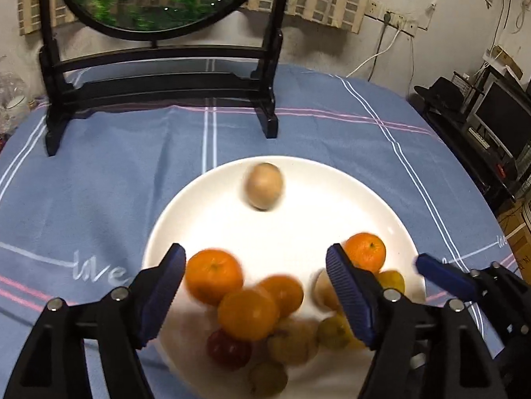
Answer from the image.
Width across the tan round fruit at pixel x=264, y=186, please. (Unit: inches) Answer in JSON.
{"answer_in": 1.5}
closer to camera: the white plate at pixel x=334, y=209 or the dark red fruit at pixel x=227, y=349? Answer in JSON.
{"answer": "dark red fruit"}
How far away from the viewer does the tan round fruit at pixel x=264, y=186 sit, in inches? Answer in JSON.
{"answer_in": 8.9}
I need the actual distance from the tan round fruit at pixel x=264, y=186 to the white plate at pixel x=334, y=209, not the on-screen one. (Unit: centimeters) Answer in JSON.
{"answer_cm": 8.8}
